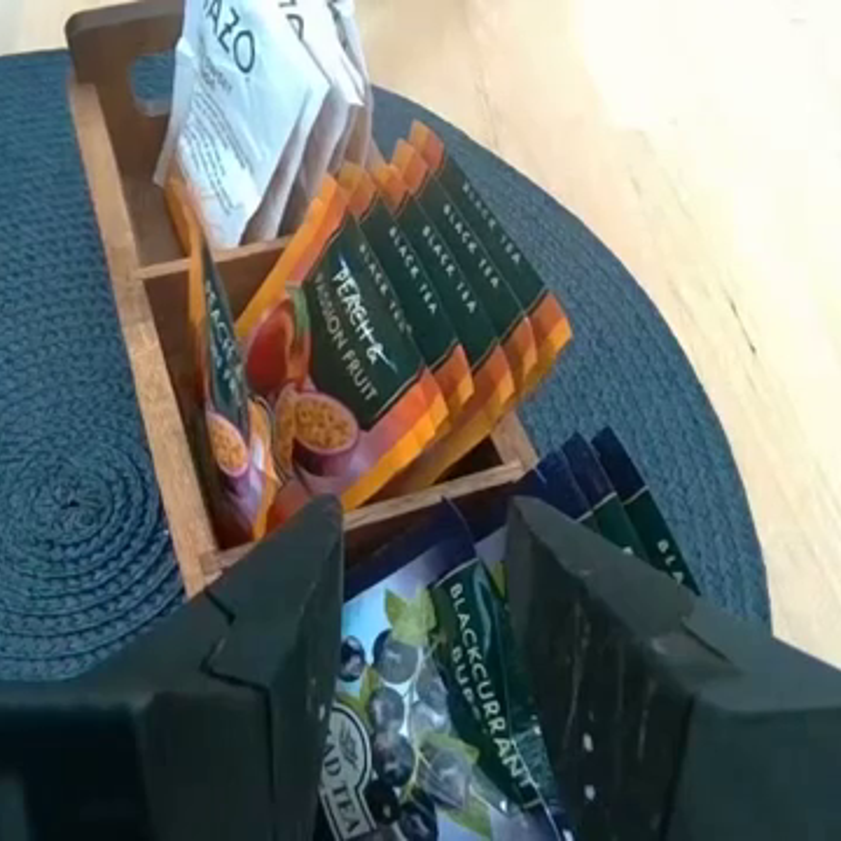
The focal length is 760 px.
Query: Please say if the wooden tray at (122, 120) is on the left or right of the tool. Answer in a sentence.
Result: From the hand's current position, the wooden tray at (122, 120) is to the left.
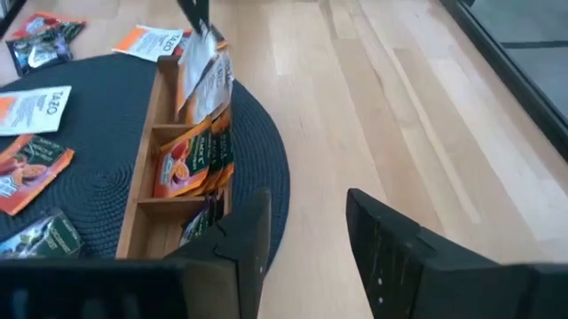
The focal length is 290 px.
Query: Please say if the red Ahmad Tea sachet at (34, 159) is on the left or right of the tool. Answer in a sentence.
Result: From the hand's current position, the red Ahmad Tea sachet at (34, 159) is to the left.
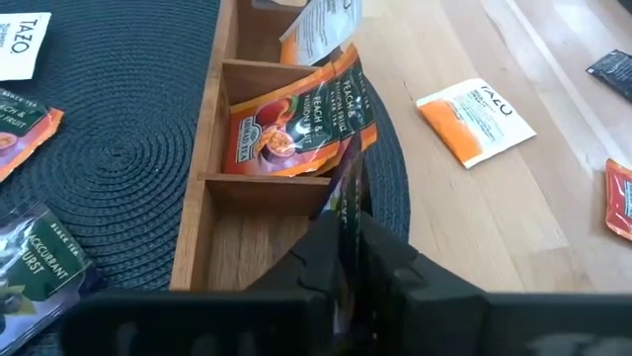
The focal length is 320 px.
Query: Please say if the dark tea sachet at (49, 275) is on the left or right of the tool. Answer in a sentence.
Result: From the hand's current position, the dark tea sachet at (49, 275) is to the left.
